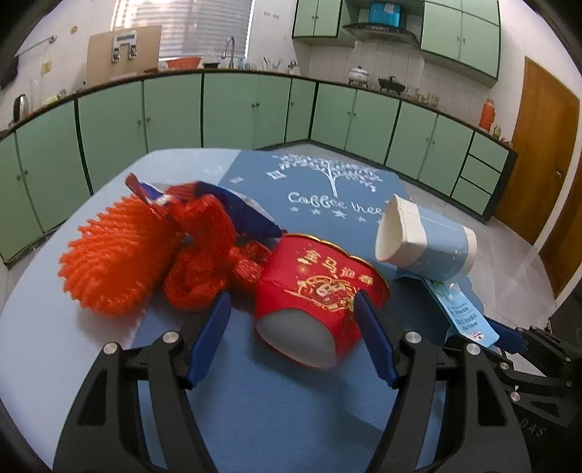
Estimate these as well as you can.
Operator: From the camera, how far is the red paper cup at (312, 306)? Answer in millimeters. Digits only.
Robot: 110
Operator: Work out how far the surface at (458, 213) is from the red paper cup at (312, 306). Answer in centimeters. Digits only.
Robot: 210.6
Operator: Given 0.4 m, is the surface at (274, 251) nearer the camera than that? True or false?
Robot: true
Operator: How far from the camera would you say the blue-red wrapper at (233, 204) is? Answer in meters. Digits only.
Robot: 0.132
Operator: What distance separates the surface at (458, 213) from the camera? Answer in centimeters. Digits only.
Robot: 159.0
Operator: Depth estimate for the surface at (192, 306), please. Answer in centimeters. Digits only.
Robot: 12.9
